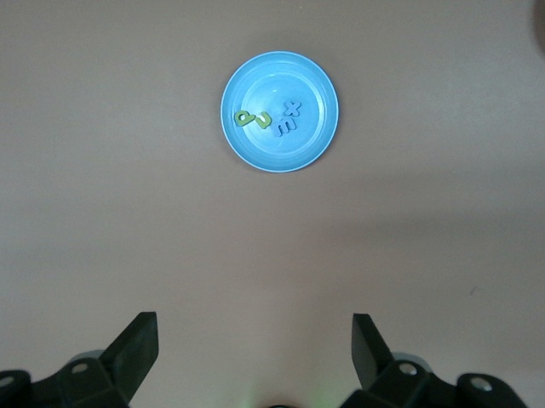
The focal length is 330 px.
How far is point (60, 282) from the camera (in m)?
0.668
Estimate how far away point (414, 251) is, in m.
0.616
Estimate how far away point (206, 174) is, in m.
0.609
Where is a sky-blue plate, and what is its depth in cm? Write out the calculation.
Location: (320, 89)
Endpoints: (279, 51), (279, 172)
Apparent size = 172 - 51 = 121 px
True size: about 19.9 cm
Depth = focal length * true size / apparent size = 330 * 19.9 / 121 = 54.3 cm
